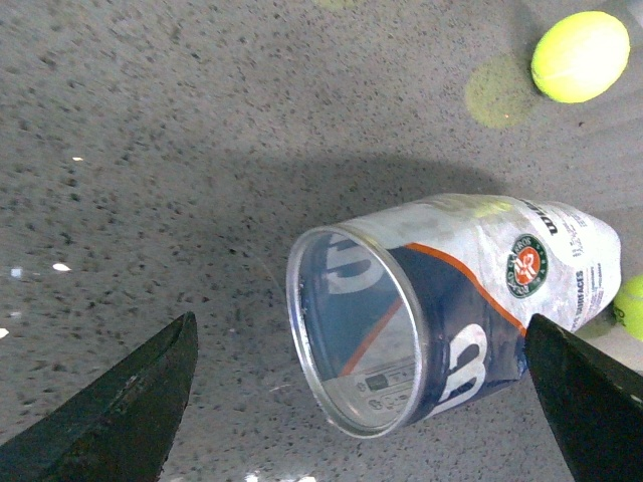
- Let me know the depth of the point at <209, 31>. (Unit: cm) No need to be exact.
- 16 cm
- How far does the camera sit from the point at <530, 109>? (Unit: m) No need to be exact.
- 0.34 m
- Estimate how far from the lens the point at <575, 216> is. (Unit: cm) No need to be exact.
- 20 cm
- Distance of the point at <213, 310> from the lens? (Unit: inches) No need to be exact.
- 6 in
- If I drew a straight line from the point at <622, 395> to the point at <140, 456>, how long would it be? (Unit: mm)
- 90 mm
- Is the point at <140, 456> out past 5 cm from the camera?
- yes
